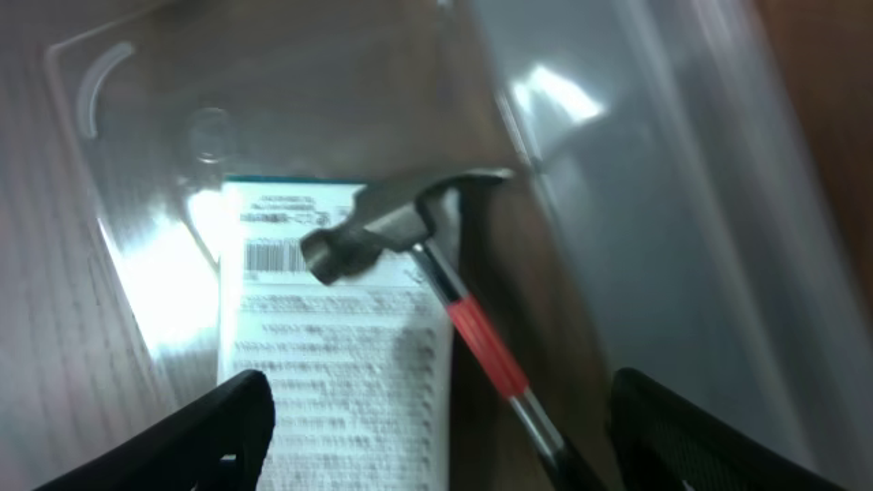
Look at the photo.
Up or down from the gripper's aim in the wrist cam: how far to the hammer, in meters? The hammer is 0.022 meters up.
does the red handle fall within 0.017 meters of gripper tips No.
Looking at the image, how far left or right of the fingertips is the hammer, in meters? 0.013 meters to the left, more or less.
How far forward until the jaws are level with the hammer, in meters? About 0.049 meters along the axis.
